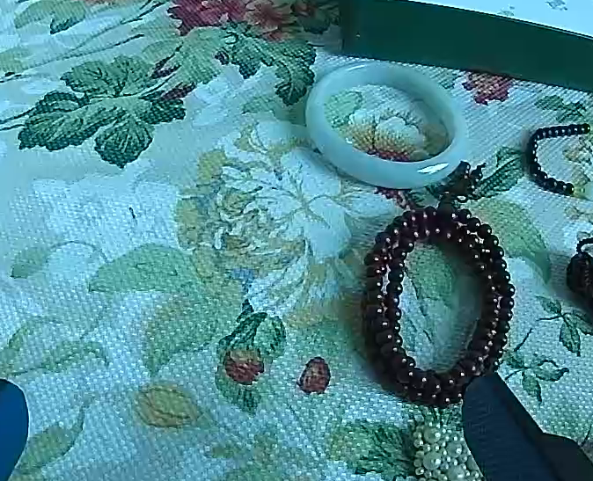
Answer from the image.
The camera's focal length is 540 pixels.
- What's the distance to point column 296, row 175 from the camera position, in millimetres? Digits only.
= 208
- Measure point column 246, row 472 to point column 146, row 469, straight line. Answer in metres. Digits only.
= 0.030
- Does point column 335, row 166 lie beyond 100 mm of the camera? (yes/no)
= Yes
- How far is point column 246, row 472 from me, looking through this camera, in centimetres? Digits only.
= 14.8
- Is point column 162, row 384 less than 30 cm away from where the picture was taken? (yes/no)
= Yes
